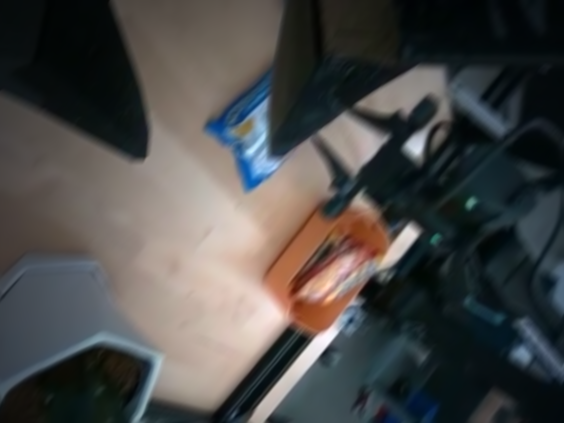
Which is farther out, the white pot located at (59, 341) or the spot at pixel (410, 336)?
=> the spot at pixel (410, 336)
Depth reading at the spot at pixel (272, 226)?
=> 563 millimetres
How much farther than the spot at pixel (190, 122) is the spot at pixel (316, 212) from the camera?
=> 201 millimetres
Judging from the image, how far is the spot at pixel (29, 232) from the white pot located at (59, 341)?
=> 130 millimetres
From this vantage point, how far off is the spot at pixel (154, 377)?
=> 333 millimetres
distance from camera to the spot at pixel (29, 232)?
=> 340 millimetres
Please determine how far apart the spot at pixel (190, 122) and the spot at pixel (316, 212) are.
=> 270 millimetres
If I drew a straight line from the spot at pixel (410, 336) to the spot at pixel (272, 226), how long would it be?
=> 300 millimetres
